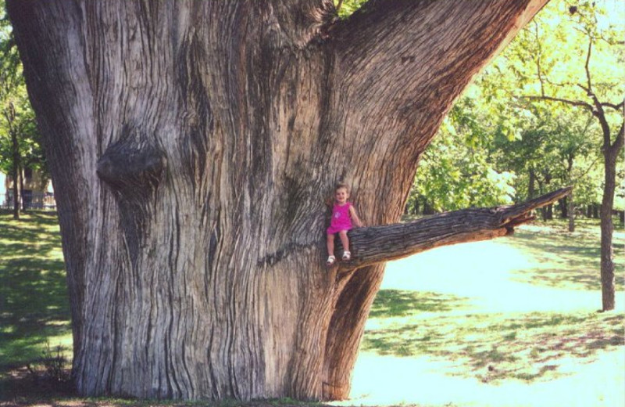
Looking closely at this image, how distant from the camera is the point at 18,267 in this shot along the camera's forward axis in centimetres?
1939

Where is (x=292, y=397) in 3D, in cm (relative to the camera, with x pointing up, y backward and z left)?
(-191, -665, 20)

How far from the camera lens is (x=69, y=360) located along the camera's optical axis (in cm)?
1041

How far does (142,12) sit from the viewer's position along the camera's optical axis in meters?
6.52

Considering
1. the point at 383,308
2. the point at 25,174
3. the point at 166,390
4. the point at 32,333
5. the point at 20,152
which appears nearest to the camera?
the point at 166,390

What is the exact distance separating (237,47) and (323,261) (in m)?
2.20

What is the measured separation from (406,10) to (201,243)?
9.70 ft

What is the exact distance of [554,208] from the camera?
2486 inches

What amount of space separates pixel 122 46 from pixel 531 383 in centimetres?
691

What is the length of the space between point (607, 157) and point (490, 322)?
457 cm

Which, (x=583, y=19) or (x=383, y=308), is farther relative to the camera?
(x=383, y=308)

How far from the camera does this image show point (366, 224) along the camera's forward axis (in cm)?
695

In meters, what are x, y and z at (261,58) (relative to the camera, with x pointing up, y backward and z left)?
(1.38, -6.39, 0.49)

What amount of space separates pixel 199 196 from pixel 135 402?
193 centimetres

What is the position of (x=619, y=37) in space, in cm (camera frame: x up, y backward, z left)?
(372, -1516, -691)

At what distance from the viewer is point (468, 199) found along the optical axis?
1614cm

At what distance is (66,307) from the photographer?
15.4 m

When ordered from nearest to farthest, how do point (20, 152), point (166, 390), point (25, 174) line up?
1. point (166, 390)
2. point (20, 152)
3. point (25, 174)

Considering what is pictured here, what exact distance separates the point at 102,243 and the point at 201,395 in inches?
69.2

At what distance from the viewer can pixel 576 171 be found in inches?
1539

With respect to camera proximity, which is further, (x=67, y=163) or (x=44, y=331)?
(x=44, y=331)

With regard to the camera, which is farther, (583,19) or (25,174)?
(25,174)

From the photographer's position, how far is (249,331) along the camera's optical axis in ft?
20.7
